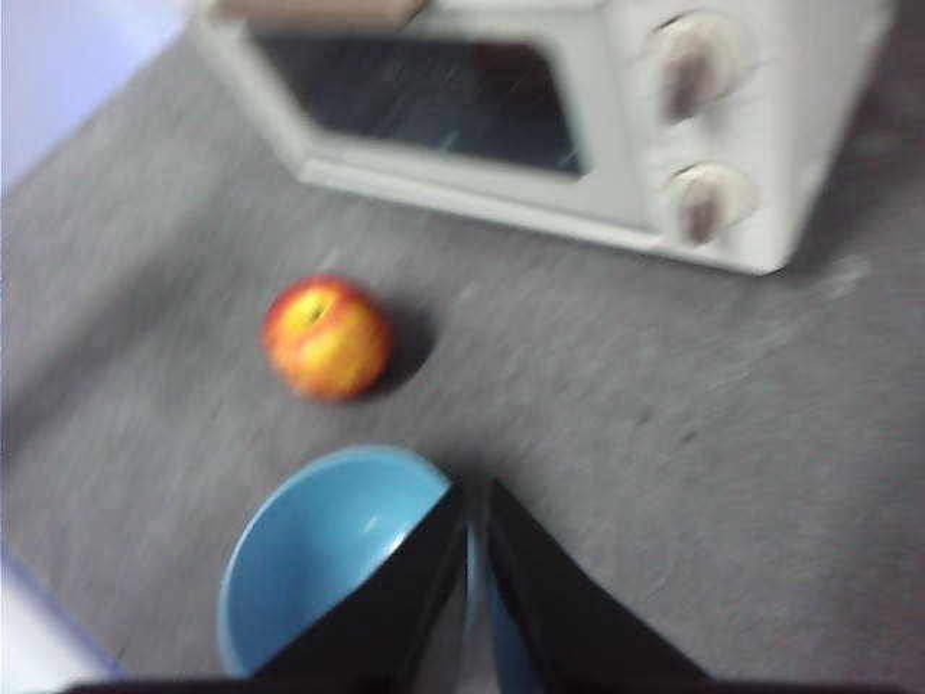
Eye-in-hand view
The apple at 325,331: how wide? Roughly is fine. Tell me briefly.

Roughly 8 cm.

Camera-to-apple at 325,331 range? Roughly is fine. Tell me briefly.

Estimated at 36 cm.

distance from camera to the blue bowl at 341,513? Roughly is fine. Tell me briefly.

34 cm, roughly.

